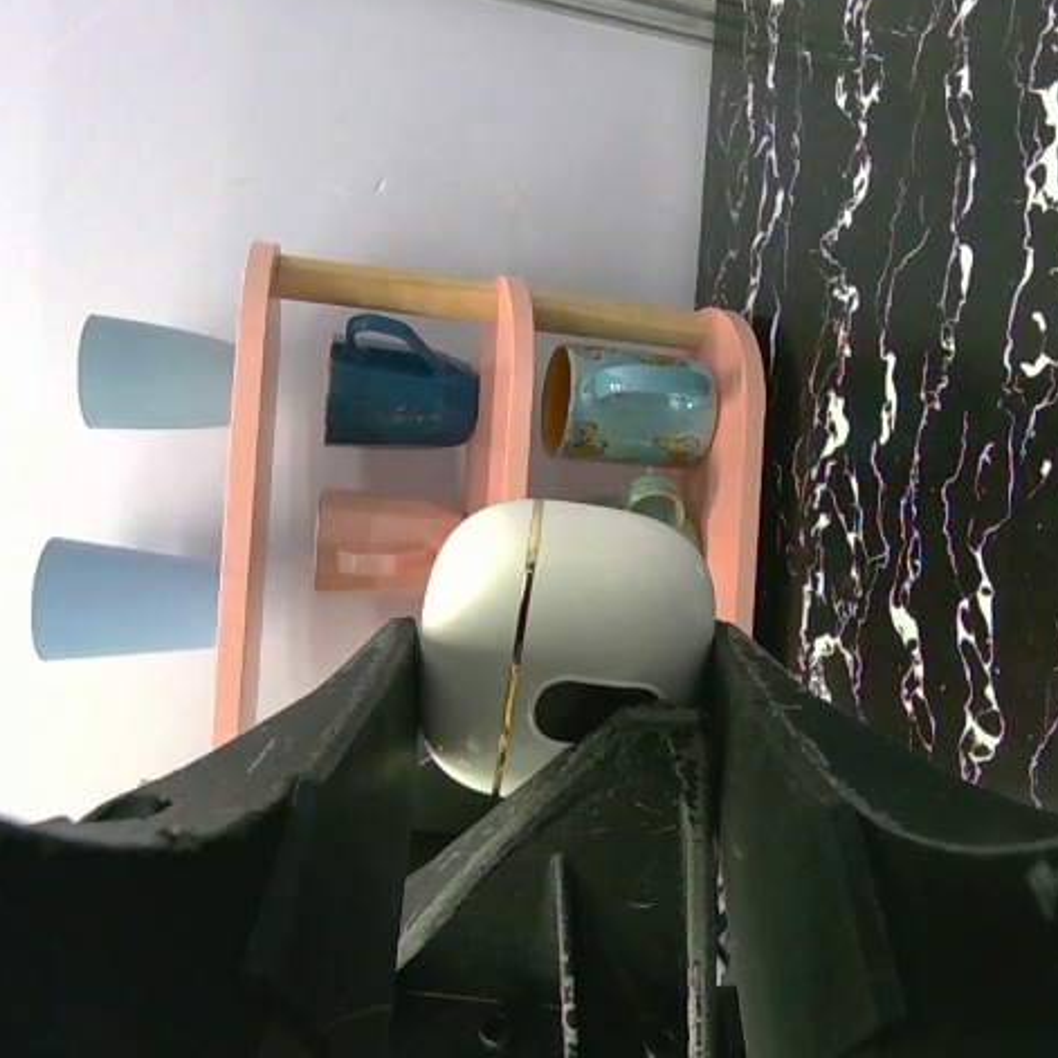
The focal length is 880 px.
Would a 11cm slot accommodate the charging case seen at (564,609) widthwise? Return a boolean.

true

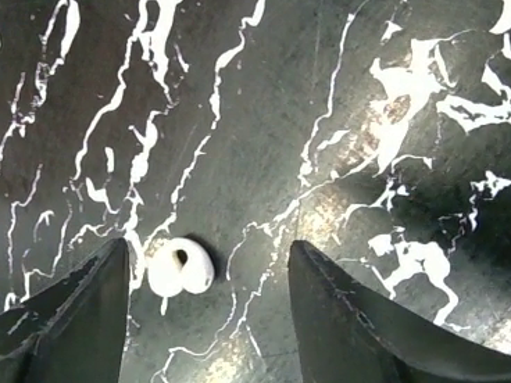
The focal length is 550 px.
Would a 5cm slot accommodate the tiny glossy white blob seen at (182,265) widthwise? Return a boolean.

true

